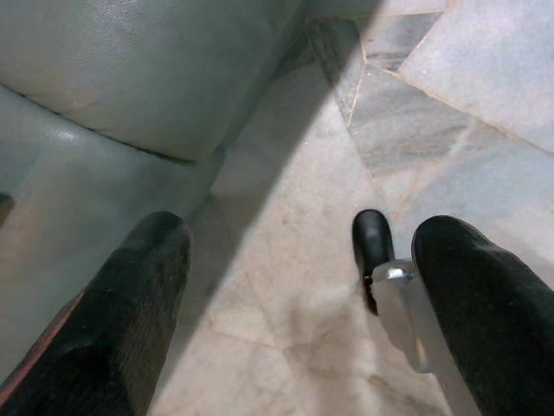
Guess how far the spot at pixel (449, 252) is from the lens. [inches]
3.4 in.
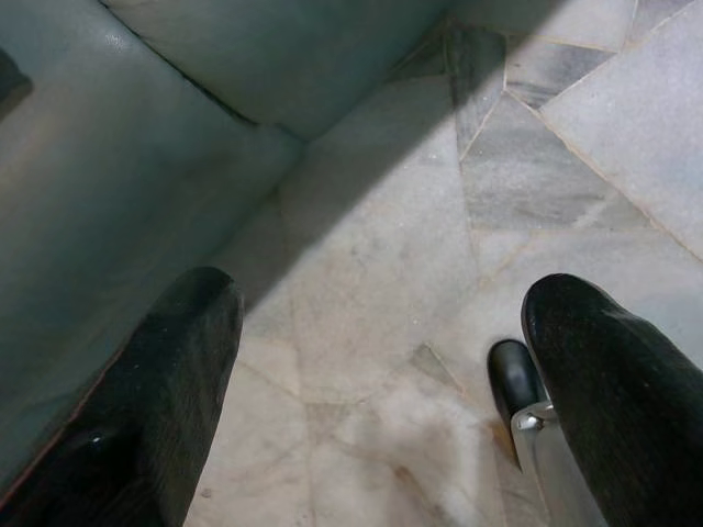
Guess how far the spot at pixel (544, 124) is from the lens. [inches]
24.9 in.
